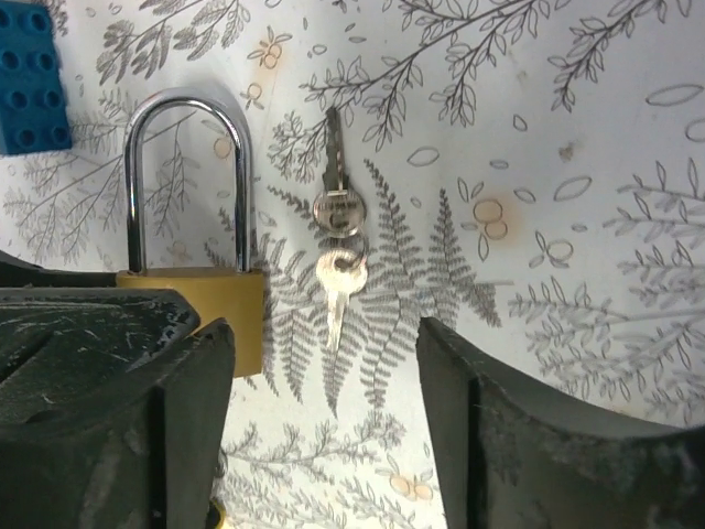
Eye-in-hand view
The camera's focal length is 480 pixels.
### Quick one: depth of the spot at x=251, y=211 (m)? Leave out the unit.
0.194

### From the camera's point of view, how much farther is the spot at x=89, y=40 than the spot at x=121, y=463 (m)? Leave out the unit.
0.134

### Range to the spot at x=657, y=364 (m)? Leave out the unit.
0.146

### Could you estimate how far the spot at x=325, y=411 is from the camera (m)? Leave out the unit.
0.211

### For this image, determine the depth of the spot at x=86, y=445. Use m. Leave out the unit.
0.059

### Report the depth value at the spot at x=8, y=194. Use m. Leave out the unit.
0.268

